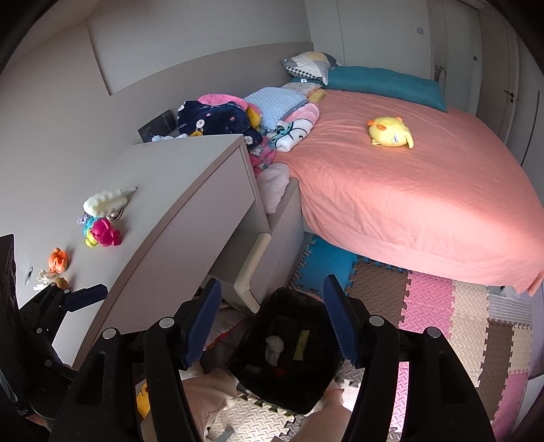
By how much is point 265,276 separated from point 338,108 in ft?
3.67

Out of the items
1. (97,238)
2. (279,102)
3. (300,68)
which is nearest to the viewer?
(97,238)

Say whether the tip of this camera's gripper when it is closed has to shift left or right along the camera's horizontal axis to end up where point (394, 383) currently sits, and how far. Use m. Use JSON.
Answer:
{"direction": "right", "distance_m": 0.037}

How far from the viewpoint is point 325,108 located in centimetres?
113.7

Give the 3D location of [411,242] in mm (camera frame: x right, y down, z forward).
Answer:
(575, 55, 723)

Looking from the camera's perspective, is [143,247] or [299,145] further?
[299,145]

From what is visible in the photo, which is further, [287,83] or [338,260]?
[287,83]

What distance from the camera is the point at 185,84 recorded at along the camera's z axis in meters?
0.70

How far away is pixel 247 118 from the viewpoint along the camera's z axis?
0.63 metres

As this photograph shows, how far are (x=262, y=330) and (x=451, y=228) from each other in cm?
84.3

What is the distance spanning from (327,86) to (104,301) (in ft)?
6.31

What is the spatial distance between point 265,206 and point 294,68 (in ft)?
4.81

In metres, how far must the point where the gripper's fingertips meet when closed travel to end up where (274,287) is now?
0.70

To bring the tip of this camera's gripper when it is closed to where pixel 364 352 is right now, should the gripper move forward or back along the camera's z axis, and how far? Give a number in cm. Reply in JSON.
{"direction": "back", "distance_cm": 6.5}

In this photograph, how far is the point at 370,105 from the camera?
113.7 centimetres

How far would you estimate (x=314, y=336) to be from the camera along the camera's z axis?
0.76 meters

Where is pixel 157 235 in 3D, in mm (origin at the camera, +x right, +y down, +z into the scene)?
(-167, 10, 274)

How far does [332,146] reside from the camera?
2.698 feet

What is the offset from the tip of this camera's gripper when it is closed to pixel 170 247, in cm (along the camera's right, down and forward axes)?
(-16.1, -0.7, 17.2)

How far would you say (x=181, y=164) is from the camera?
37.2 cm

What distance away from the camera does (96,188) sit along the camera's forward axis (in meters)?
0.43

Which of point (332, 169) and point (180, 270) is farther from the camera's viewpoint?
point (332, 169)

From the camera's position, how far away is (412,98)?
3.865 feet

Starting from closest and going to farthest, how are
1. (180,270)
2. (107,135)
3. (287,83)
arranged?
(180,270)
(107,135)
(287,83)

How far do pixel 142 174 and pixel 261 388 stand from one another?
695mm

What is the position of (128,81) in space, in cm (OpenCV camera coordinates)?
(-51.3, -52.6, 47.1)

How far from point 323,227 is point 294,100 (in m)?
0.68
